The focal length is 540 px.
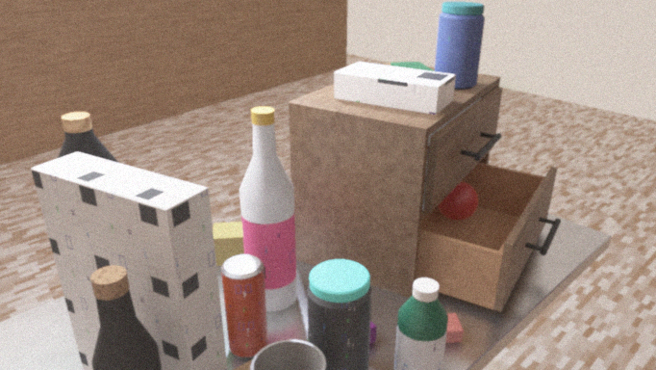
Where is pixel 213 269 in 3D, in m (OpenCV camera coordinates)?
(-0.122, 0.090, 0.582)

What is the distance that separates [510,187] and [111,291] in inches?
31.04

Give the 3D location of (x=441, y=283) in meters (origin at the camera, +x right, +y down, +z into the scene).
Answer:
(0.176, 0.154, 0.828)

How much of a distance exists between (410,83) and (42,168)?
1.578 feet

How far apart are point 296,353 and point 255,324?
9.0cm

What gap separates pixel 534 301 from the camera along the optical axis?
83.2 cm

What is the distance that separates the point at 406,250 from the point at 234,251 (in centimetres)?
29.8

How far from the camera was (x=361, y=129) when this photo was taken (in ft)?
2.56

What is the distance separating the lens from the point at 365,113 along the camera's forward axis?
789 mm

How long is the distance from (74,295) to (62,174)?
15.7 cm

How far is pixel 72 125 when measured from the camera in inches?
25.63

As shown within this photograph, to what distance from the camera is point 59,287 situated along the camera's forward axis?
90.76 inches

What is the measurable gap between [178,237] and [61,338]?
0.37m

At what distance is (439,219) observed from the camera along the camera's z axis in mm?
1049

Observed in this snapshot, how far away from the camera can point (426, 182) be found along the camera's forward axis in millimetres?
776

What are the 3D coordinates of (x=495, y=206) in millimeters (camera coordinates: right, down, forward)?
(342, 44, 1077)

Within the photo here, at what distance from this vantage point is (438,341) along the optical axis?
628 millimetres

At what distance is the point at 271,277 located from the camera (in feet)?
2.59

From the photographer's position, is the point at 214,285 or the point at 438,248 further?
the point at 438,248
